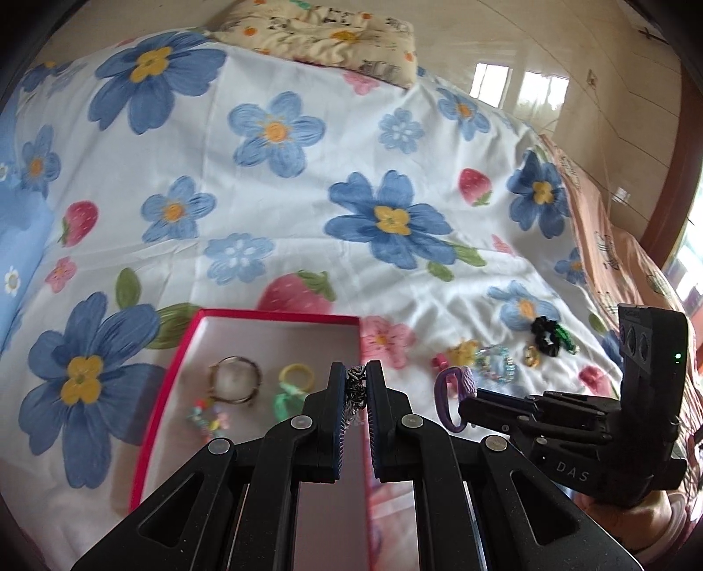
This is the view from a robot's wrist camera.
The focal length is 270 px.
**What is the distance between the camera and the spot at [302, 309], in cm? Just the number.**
35.8

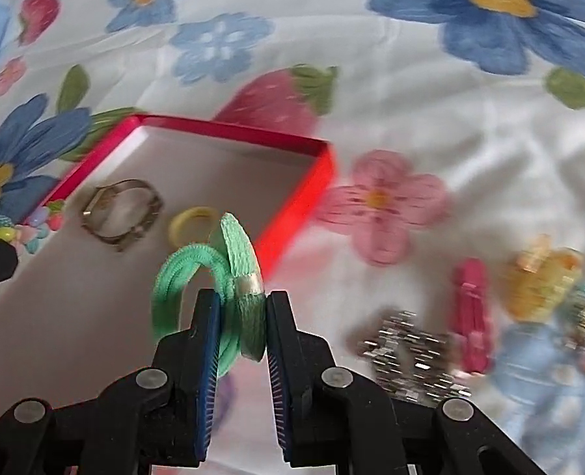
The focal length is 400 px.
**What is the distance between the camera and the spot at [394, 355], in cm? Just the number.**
18.9

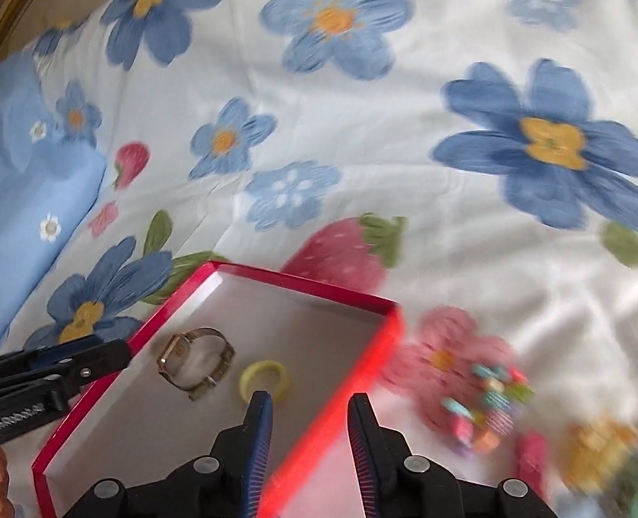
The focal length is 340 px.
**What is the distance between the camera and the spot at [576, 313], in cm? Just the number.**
17.4

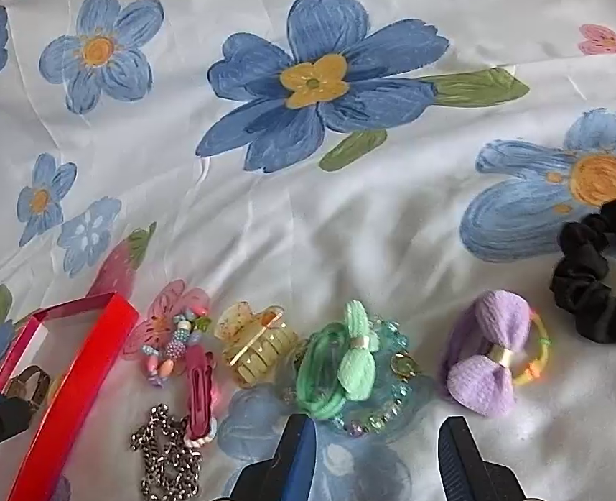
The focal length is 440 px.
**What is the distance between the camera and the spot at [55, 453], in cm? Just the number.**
24.6

